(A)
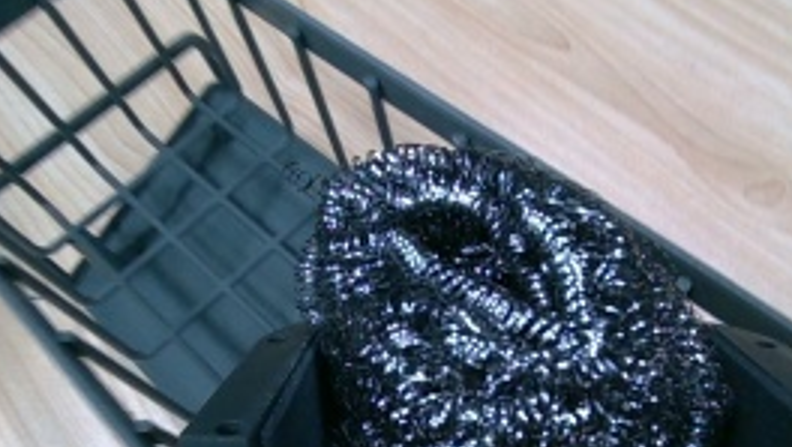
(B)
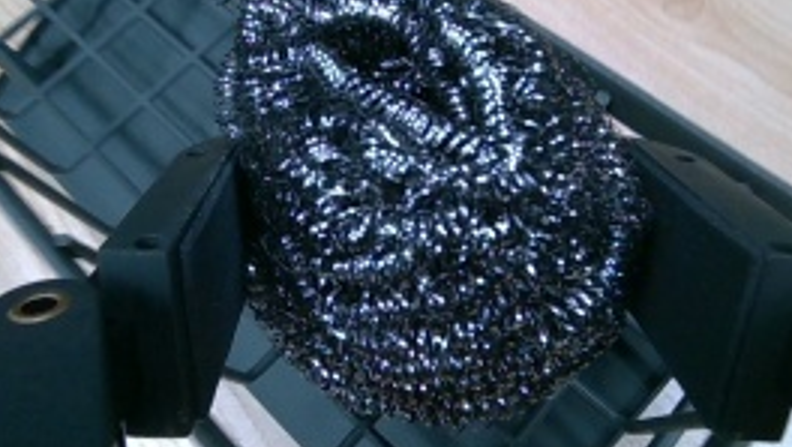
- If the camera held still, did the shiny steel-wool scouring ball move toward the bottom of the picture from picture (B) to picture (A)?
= yes
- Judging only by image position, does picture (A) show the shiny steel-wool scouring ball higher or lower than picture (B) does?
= lower
